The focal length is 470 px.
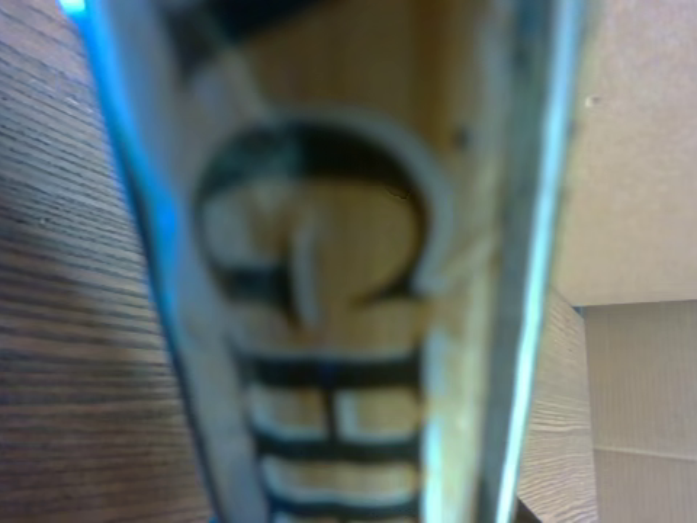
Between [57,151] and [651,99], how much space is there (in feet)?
0.910

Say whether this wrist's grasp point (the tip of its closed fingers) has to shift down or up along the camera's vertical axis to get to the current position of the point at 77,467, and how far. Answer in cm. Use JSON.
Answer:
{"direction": "down", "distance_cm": 2.3}

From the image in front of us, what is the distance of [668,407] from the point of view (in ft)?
1.847

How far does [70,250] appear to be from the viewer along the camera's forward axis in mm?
141

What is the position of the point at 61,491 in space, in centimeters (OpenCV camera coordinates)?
(-7.7, 6.2, 13.1)

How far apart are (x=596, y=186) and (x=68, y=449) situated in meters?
0.346

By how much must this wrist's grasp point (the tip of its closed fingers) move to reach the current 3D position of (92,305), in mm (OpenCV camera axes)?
(-81, -21, 49)

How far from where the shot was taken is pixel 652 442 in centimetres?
57.2

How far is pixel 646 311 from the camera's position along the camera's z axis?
1.917 ft

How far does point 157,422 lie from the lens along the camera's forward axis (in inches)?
6.05

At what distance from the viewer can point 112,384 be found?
5.69 inches

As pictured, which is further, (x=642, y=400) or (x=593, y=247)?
(x=642, y=400)

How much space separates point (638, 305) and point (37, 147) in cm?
65.8

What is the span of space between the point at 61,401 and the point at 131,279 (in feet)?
0.130

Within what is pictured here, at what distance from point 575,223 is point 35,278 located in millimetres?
391

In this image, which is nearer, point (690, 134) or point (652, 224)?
point (690, 134)

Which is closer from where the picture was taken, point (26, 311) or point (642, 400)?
point (26, 311)

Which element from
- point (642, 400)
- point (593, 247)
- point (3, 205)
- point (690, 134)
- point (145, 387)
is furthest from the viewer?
point (642, 400)

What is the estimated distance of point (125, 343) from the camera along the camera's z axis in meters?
0.149

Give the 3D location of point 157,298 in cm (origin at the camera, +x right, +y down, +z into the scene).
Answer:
(-6.3, 1.2, 15.9)

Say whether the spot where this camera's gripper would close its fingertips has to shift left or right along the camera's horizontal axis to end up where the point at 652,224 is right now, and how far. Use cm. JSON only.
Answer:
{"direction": "right", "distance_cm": 25.4}

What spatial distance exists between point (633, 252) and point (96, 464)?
1.541ft

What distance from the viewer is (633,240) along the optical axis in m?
0.418

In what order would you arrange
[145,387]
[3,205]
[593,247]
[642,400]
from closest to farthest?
[3,205] < [145,387] < [593,247] < [642,400]

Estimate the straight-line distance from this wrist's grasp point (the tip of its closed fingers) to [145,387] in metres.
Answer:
0.090

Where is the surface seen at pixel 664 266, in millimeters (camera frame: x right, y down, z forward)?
(330, 5, 470)

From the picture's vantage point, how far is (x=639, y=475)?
22.86 inches
